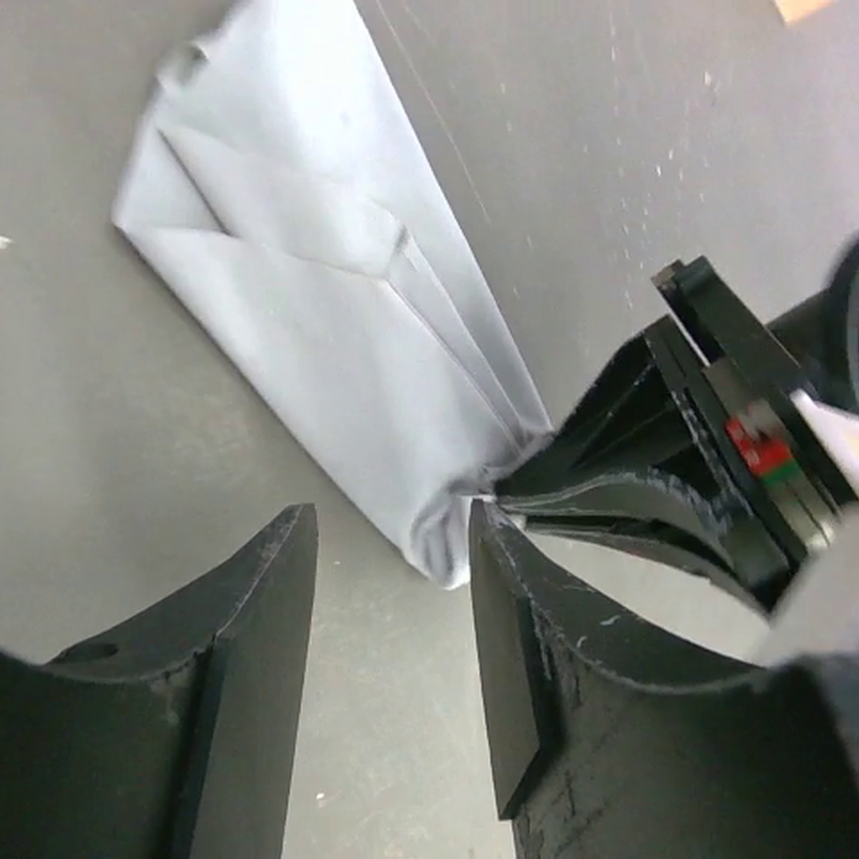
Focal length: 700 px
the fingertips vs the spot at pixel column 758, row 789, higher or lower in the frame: Higher.
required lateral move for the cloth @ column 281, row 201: Left.
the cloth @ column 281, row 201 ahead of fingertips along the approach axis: 121 millimetres.
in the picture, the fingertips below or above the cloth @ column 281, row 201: Below.
